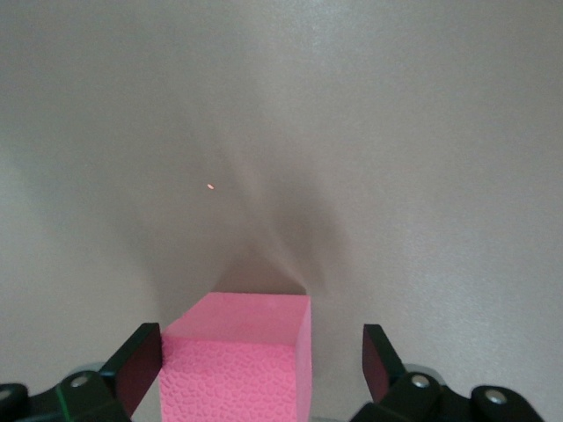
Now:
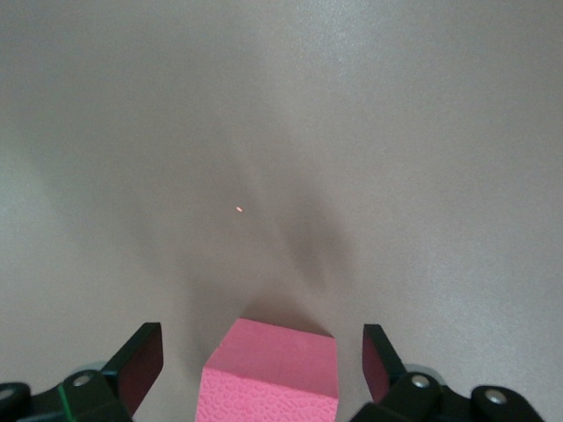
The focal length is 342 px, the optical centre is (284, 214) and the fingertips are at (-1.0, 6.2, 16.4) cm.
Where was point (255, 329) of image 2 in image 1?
[225, 299]
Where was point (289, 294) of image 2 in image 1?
[264, 267]
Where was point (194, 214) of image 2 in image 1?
[165, 192]
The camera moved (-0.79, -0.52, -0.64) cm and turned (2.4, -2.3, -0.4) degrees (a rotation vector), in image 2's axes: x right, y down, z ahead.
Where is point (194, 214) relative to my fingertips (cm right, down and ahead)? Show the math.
Match in image 1: (165, 192)
Lens distortion: small, but there's too little parallax to triangulate reliably
Depth by eye ≈ 20.4 cm
Right of the camera = (x - centre x) · depth / focal length = (194 - 284) · 20.4 / 342 = -5.4 cm
Down from the camera = (y - centre y) · depth / focal length = (214 - 214) · 20.4 / 342 = 0.0 cm
From the fingertips = (right, down, depth) - fingertips = (-5.4, 0.0, 20.4) - (-1.0, 6.2, 16.4) = (-4.4, -6.2, 4.0) cm
Between the fingers? no
